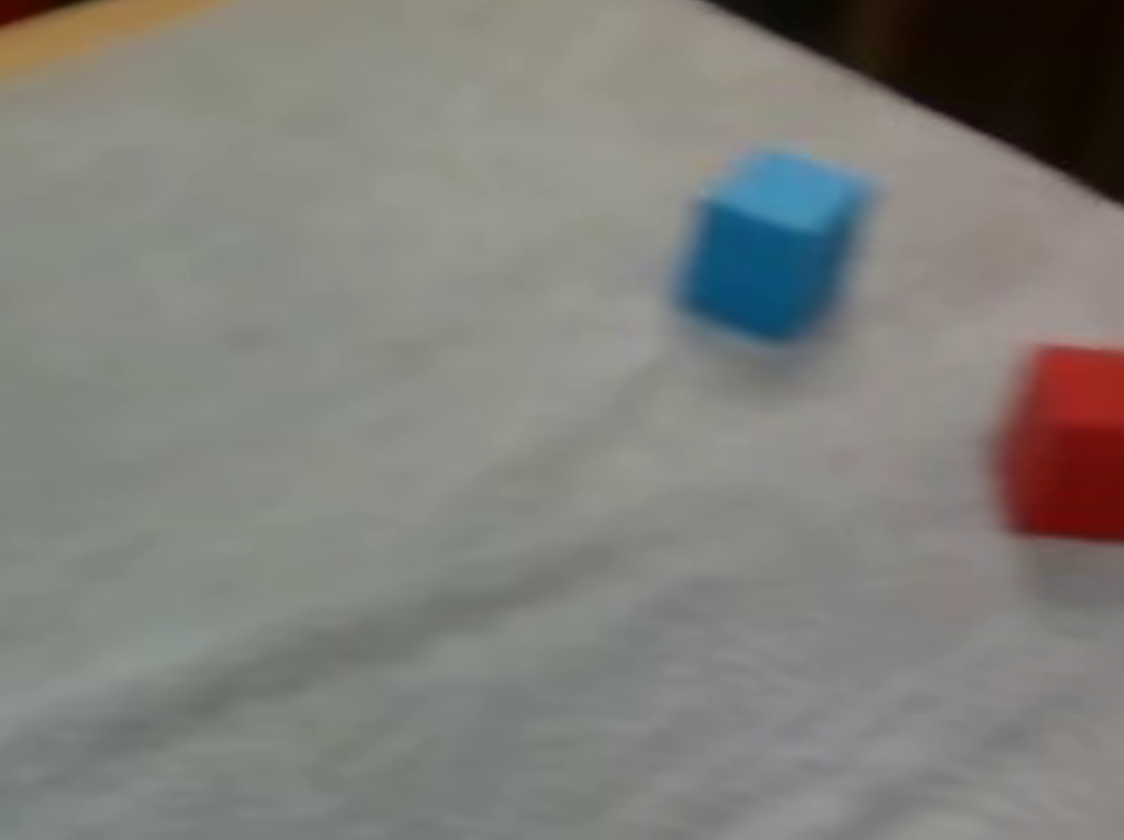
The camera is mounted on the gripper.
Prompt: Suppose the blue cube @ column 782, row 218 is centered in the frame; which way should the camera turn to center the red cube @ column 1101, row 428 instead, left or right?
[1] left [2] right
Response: [2] right

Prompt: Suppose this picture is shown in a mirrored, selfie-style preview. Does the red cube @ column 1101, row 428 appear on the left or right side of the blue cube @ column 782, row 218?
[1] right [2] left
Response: [2] left

